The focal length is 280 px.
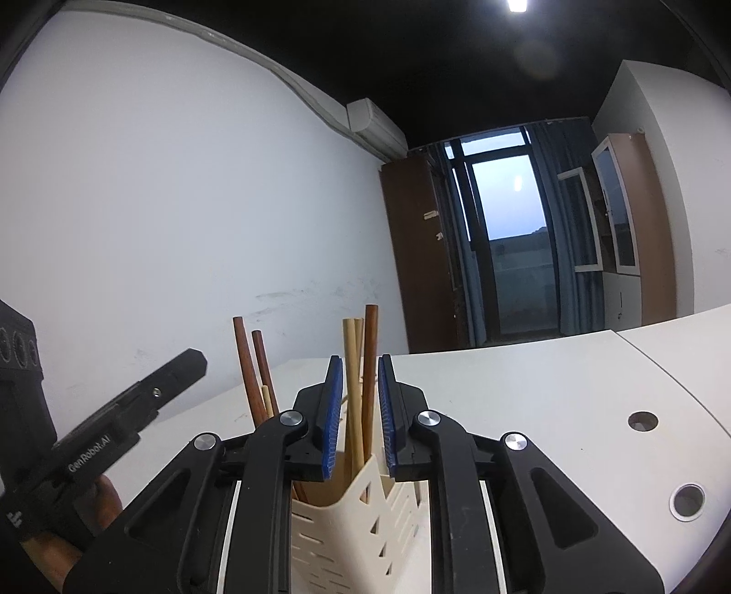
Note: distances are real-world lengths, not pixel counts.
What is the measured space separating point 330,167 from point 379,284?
2.944 ft

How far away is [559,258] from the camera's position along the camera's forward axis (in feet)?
8.040

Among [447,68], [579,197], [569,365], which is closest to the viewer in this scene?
[569,365]

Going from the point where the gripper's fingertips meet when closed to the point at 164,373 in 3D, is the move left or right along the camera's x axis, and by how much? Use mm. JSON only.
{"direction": "left", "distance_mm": 110}

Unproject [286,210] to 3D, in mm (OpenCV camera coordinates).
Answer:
(-374, -428, 1241)

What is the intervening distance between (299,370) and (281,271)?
462 millimetres

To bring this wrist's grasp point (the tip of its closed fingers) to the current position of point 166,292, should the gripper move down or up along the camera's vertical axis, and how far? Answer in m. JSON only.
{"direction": "up", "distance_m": 0.063}

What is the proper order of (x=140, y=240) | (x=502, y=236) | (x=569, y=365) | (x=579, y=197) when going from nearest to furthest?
(x=569, y=365) < (x=140, y=240) < (x=579, y=197) < (x=502, y=236)

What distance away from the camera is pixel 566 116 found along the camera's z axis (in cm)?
201.8

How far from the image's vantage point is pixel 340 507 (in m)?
0.115

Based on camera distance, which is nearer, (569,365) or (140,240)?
(569,365)

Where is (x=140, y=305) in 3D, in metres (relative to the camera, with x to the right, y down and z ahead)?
(-0.652, 0.012, 0.618)

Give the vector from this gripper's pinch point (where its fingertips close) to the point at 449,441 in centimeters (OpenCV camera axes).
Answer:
(2.3, 0.3, -6.0)

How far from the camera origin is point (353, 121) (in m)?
1.880

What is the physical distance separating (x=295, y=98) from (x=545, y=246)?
283.6 cm

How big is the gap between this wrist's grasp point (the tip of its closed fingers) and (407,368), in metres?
0.662

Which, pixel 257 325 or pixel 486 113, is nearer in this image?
pixel 257 325

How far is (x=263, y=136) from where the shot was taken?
1.117 m

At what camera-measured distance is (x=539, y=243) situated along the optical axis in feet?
8.761

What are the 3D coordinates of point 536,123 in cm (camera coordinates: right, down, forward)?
(193.7, -201.7, 225.0)

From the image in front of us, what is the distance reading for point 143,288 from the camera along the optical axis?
2.076ft

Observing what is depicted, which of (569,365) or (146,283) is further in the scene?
(146,283)

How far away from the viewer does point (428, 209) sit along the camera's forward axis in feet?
7.035

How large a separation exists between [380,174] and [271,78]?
4.385ft

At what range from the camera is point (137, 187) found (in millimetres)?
604

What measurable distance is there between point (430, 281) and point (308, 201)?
123.5 centimetres

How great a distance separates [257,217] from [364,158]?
4.531ft
